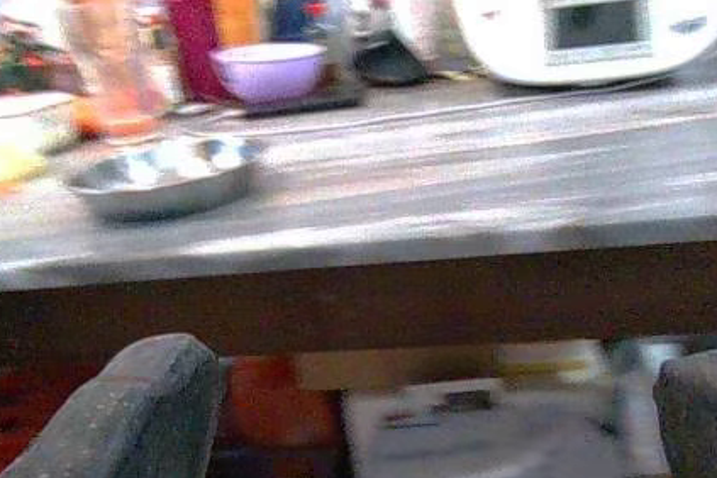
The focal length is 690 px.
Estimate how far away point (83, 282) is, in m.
0.438
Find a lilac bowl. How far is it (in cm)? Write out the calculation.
Position in the image: (275, 70)
Opposite edges: (220, 78), (323, 65)
Size in pixels = sqrt((323 - 220)**2 + (78 - 65)**2) = 104 px
Real size ~ 13.1 cm
Depth = focal length * real size / size in pixels = 690 * 13.1 / 104 = 86.9 cm
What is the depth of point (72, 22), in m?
0.689
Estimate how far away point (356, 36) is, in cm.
95.3
